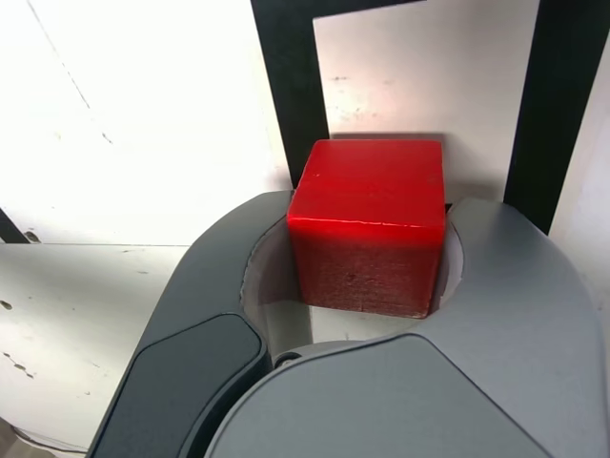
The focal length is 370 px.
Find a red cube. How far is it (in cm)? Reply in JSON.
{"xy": [370, 221], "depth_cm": 9.5}
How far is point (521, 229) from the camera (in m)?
0.09
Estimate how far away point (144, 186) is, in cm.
17.0
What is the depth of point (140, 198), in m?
0.17
